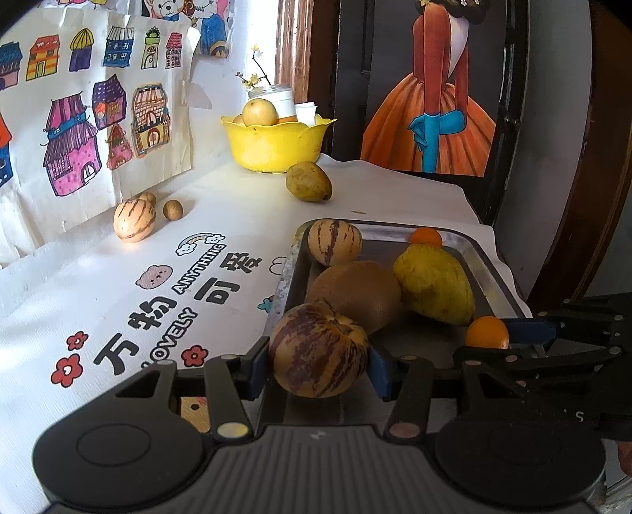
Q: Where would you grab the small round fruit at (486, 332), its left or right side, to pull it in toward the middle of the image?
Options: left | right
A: left
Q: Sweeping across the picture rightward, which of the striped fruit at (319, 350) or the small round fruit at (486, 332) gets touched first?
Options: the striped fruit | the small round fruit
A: the striped fruit
